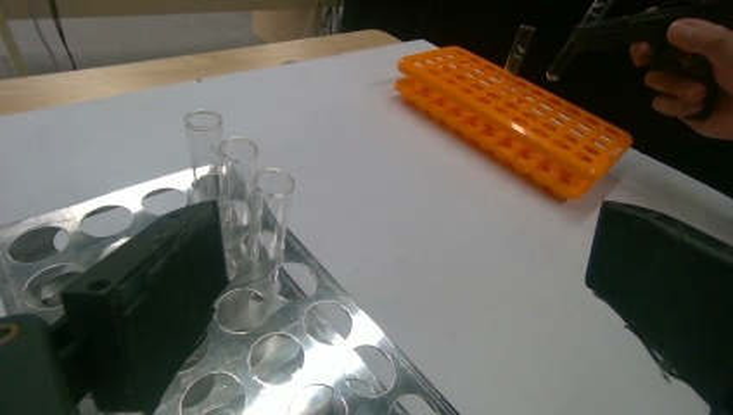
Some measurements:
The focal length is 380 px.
From the camera's point of view, which is nearer: the surface at (412, 78) or the metal rack @ (286, 344)?
The metal rack @ (286, 344)
how far away is the surface at (490, 196) from the metal rack @ (286, 344)
10.4 inches
Tell me if the surface at (242, 21) is nearer to the camera than 130 inches.
Yes
